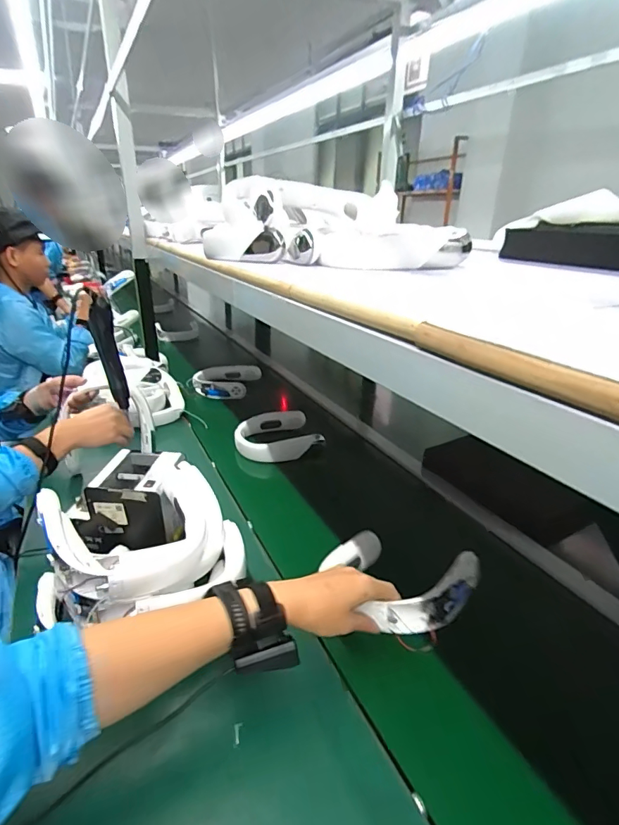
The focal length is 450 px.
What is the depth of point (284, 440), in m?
1.125
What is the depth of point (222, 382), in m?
1.492
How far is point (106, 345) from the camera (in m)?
0.799
